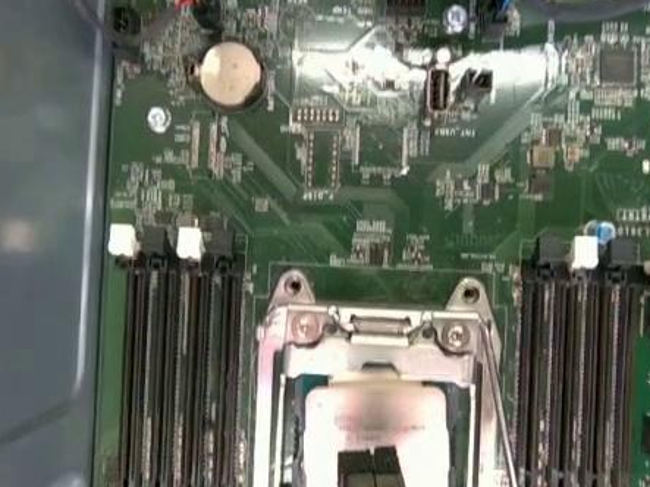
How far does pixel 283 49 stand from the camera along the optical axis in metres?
0.188

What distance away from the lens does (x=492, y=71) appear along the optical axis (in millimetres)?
178

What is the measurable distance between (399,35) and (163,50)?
0.253 ft

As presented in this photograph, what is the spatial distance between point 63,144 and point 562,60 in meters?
0.154

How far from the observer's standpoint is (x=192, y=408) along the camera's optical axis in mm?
185

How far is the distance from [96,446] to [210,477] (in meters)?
0.038

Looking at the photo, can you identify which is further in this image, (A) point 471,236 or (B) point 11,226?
(A) point 471,236

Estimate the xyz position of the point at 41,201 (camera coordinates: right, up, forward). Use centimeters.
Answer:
(-7.7, 1.1, 15.8)

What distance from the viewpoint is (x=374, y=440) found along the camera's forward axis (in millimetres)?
174

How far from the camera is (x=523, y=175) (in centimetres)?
18.2

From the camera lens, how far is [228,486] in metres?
0.185

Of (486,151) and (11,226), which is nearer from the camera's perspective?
(11,226)

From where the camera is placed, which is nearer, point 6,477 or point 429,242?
point 6,477

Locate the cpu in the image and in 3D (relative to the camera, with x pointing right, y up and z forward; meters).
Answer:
[361,409], at (0.011, -0.050, 0.176)

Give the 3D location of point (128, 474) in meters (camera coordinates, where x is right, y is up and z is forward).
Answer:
(-0.063, -0.074, 0.186)

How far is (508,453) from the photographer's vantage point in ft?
0.587

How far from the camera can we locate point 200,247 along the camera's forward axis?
17.1cm

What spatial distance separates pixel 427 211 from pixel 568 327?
0.183 ft
